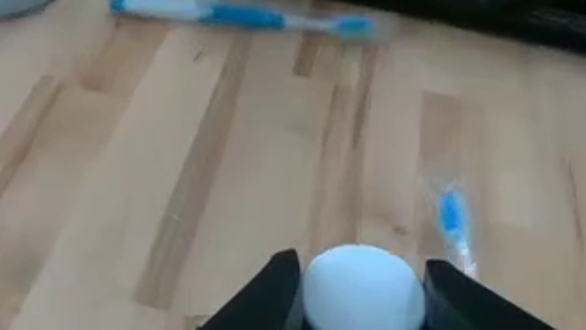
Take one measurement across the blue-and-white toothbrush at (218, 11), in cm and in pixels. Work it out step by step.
Real span ≈ 18.7 cm
Edges: (111, 0), (379, 28)
Span in the image = √((379 − 111)² + (28 − 0)²) = 269 px
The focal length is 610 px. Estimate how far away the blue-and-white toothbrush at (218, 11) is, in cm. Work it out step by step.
Depth = focal length × real span ÷ span in the image = 610 × 18.7 ÷ 269 = 42.4 cm
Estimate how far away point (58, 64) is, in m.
0.371
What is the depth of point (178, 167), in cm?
33.1
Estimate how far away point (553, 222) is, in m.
0.345
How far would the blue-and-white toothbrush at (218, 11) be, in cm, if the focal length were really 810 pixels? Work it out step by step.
Depth = focal length × real span ÷ span in the image = 810 × 18.7 ÷ 269 = 56.3 cm
